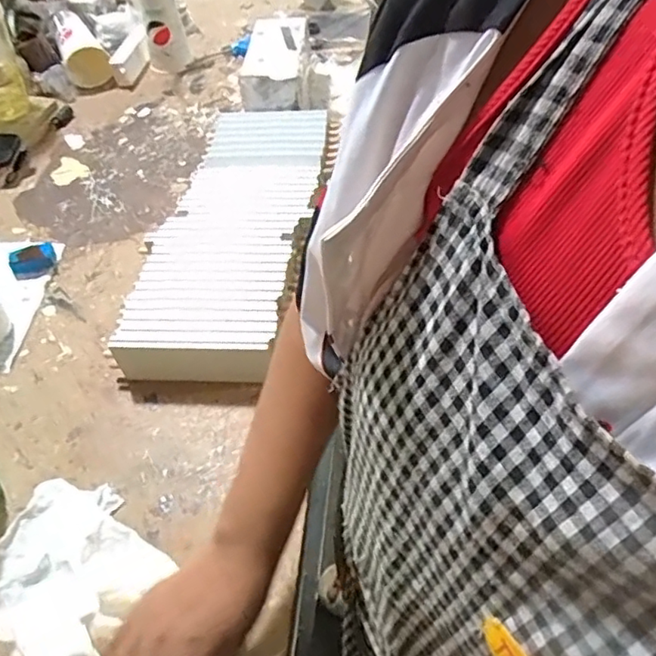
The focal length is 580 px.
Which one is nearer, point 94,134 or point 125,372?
point 125,372

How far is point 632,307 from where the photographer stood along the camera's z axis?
6.70 inches

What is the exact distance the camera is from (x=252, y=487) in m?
0.442

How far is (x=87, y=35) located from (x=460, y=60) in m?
1.290

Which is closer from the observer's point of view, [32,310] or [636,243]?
[636,243]

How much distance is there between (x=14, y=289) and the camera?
0.791 m

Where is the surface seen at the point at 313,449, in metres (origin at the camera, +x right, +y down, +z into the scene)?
(-0.011, 0.093, 0.449)

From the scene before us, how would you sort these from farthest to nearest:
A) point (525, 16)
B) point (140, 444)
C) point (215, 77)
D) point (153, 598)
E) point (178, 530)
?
point (215, 77), point (140, 444), point (178, 530), point (153, 598), point (525, 16)

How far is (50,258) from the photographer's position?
2.735ft

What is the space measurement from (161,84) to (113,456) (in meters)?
0.893

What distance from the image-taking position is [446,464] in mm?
244

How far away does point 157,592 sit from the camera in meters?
0.435

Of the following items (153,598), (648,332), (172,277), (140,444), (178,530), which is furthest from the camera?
(172,277)

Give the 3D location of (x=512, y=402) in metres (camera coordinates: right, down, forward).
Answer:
(0.067, 0.027, 0.212)

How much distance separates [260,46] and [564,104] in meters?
0.918

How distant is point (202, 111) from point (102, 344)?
22.24 inches

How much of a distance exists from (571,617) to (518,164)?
16.1 centimetres

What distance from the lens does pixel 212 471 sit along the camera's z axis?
0.602 meters

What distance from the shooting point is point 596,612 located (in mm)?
200

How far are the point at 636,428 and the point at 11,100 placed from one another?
1228 mm

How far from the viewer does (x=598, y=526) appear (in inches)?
7.39

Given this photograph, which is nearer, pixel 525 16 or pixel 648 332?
pixel 648 332

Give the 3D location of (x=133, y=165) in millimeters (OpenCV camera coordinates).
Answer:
(-337, -282, 986)
